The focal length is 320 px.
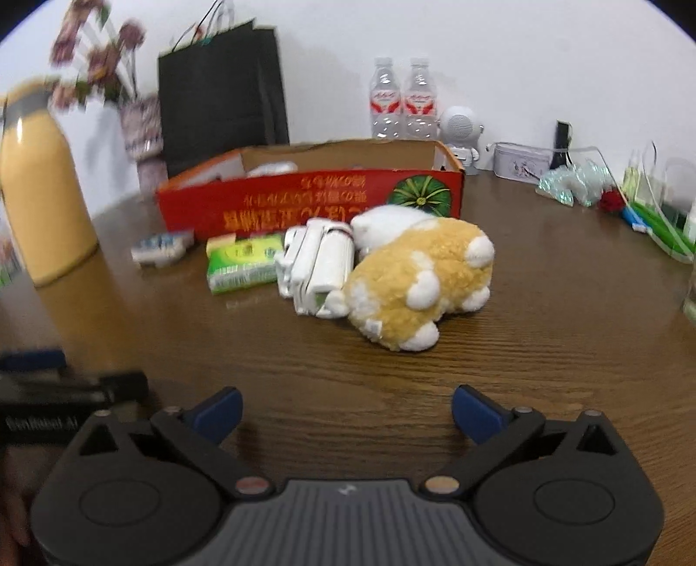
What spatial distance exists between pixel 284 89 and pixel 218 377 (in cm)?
63.1

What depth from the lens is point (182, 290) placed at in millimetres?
258

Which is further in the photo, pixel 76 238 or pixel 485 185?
pixel 485 185

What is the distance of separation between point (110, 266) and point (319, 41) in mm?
560

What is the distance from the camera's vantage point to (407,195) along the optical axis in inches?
10.77

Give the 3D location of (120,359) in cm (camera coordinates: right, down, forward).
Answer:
(-16.8, 3.4, 19.2)

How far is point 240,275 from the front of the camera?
246 millimetres

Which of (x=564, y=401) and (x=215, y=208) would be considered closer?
(x=564, y=401)

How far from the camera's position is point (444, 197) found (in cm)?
26.9

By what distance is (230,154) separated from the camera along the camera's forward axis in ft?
1.462

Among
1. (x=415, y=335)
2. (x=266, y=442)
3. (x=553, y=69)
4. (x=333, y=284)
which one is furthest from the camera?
(x=553, y=69)

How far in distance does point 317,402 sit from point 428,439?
0.195 feet

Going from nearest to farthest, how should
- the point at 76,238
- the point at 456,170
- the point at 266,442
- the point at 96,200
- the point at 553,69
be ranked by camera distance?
the point at 266,442
the point at 456,170
the point at 76,238
the point at 553,69
the point at 96,200

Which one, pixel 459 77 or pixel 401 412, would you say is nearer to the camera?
pixel 401 412

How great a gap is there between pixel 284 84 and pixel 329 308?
60.2 centimetres

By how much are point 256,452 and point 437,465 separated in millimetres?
84

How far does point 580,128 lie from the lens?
471 mm

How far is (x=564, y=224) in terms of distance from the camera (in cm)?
34.5

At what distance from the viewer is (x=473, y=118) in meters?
0.477

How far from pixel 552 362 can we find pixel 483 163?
1.809 feet

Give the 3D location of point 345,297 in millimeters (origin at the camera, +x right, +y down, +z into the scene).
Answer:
(-3, -9, 183)

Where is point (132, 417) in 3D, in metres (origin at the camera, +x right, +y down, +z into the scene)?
(-0.129, 0.061, 0.153)

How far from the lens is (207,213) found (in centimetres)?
31.4
